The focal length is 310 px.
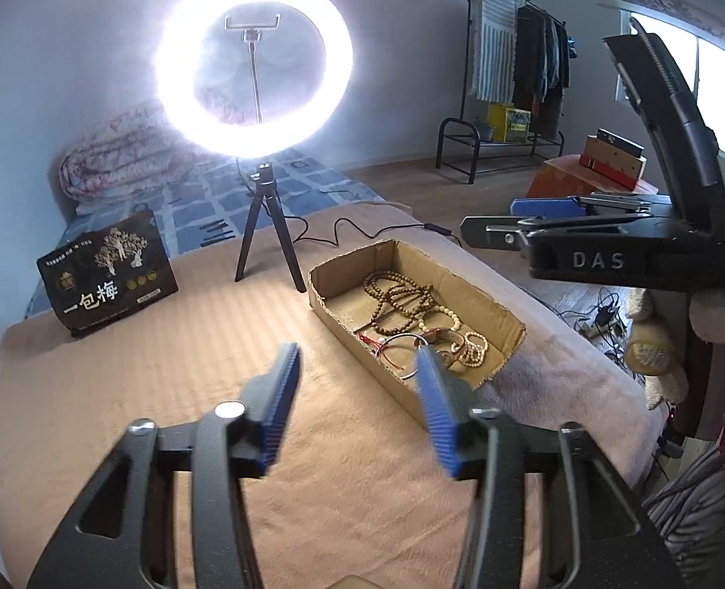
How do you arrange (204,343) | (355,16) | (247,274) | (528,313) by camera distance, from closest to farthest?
(204,343) → (528,313) → (247,274) → (355,16)

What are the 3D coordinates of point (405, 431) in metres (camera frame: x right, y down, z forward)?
(0.047, 0.150, 0.310)

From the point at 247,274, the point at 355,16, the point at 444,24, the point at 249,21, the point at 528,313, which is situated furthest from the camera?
the point at 444,24

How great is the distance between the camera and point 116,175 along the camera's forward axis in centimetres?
76.3

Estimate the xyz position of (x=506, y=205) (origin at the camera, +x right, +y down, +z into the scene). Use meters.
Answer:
(0.822, -0.495, 1.565)

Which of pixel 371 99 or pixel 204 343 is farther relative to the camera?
pixel 371 99

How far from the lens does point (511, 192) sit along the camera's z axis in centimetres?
172.9

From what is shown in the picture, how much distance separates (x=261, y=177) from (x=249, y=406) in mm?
400

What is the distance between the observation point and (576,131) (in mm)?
2086

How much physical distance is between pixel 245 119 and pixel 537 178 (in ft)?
5.299

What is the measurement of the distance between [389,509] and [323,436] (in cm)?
10.6

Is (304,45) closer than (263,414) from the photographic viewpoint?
No

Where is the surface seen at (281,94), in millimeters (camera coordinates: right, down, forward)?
(-109, -268, 343)

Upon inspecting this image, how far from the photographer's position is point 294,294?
1.574ft

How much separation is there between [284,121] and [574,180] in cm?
154.3

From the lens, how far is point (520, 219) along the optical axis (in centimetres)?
14.1

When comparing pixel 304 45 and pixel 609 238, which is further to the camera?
pixel 304 45

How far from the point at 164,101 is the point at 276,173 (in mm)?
712

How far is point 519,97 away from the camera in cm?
182.8

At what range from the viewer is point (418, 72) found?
1.682m

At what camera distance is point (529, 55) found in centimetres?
140.3

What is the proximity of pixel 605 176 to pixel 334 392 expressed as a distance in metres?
1.928

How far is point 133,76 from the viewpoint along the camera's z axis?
78.6 centimetres
